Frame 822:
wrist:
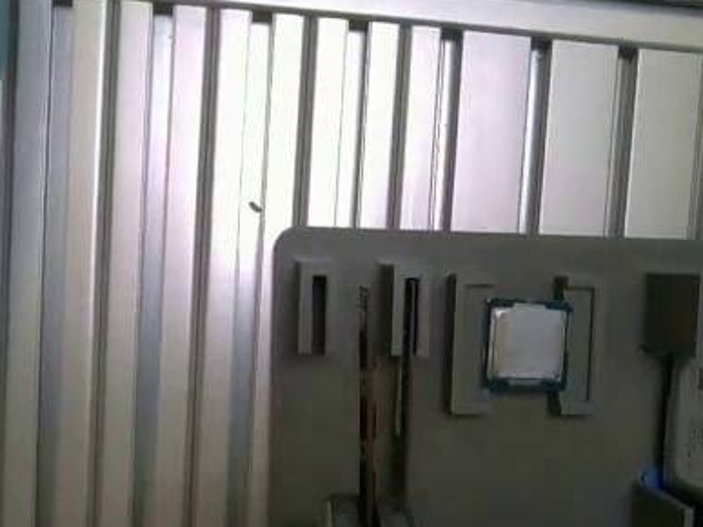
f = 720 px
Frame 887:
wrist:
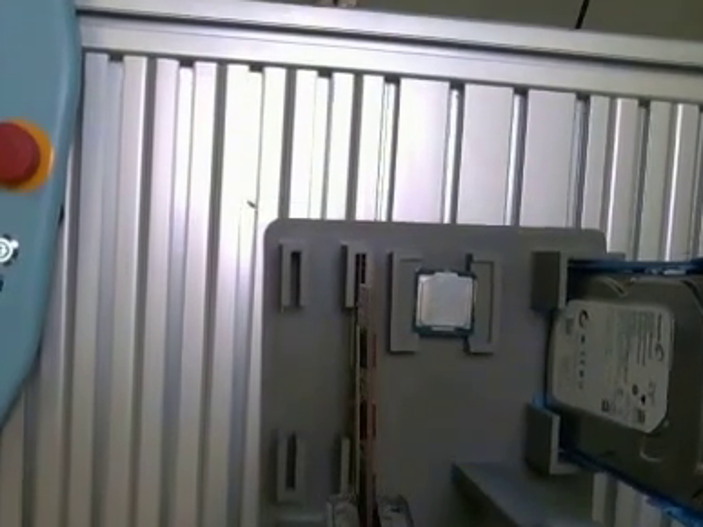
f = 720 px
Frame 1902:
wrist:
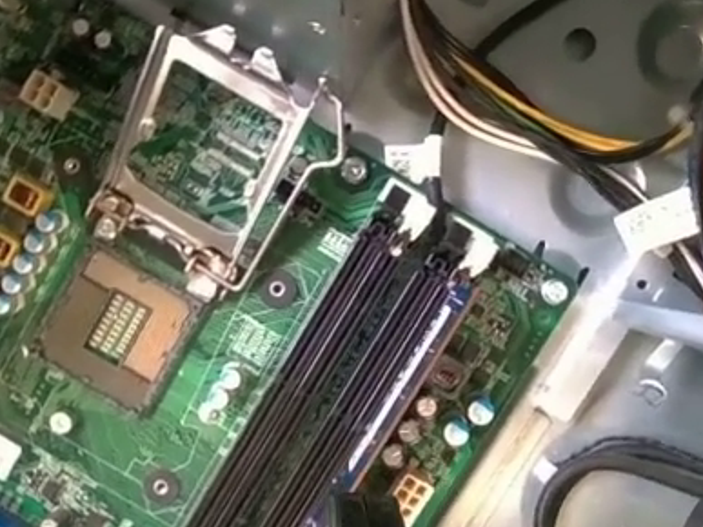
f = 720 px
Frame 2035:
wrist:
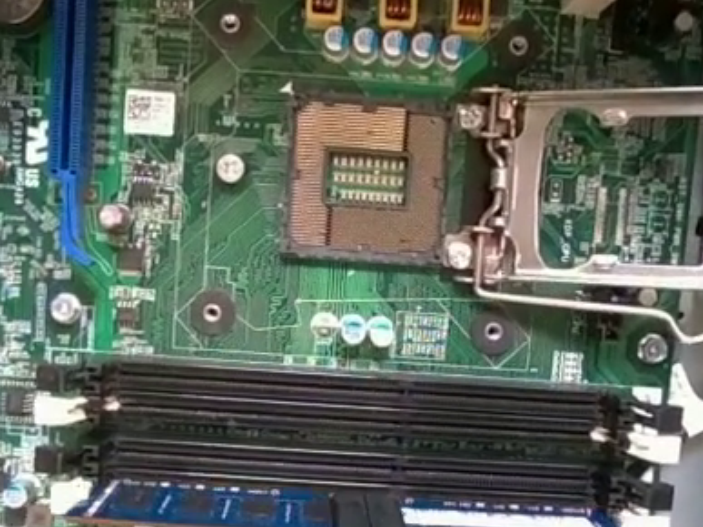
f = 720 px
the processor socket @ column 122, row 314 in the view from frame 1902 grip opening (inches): 1.5
